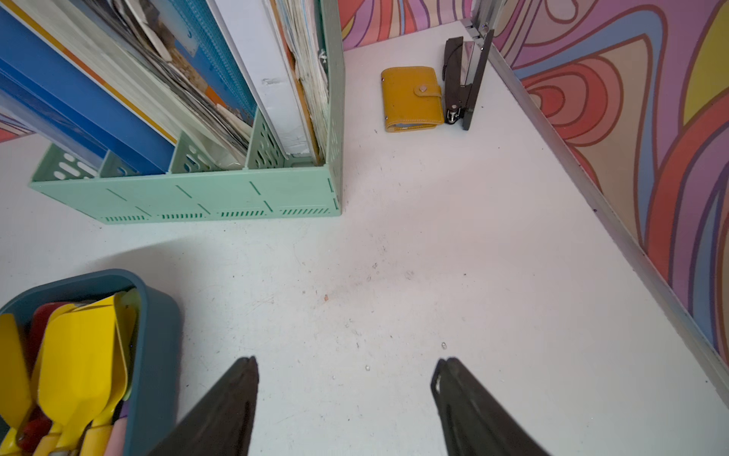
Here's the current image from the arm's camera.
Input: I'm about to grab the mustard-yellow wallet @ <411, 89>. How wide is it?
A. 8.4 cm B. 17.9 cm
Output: A
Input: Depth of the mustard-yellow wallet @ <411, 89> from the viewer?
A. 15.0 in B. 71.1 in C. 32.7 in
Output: A
